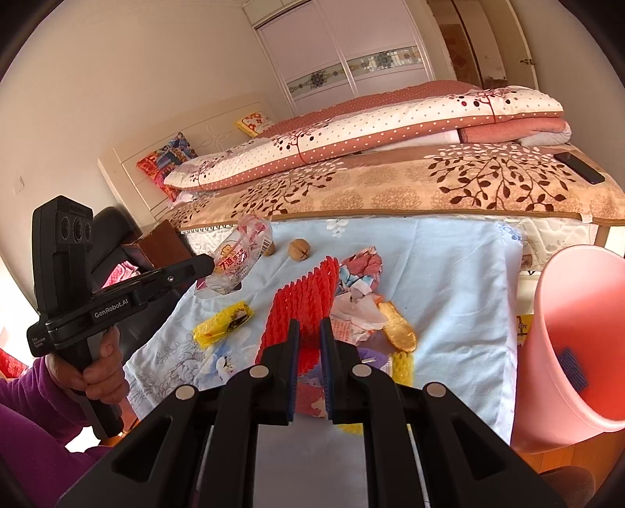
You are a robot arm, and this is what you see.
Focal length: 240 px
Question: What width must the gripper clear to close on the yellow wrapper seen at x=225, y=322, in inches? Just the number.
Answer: 1.3

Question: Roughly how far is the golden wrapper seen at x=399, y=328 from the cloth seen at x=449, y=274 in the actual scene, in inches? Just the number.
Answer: 4.0

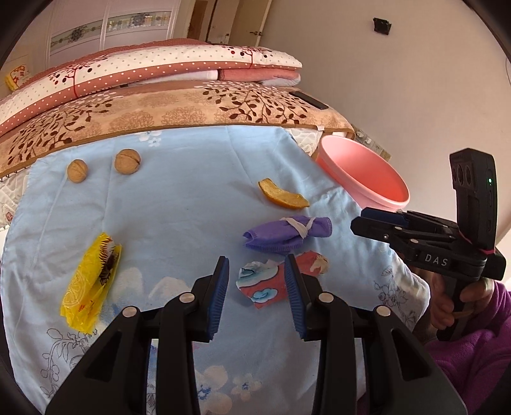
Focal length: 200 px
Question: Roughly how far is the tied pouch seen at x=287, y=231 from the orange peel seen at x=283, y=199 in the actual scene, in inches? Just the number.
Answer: 2.7

